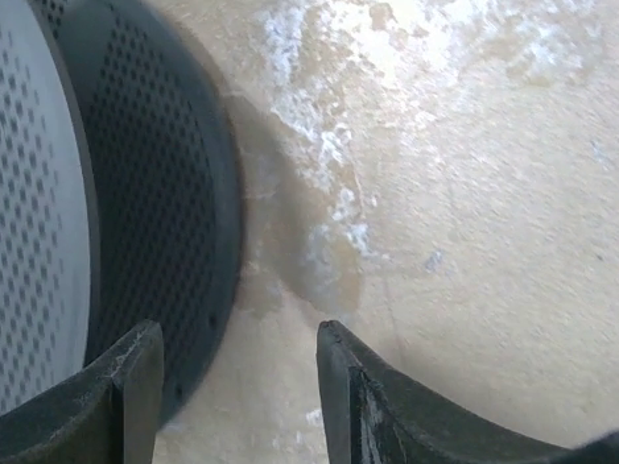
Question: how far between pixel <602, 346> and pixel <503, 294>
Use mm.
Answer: 24 mm.

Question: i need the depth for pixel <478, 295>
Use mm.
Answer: 151 mm.

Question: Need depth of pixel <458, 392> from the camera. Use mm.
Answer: 152 mm.

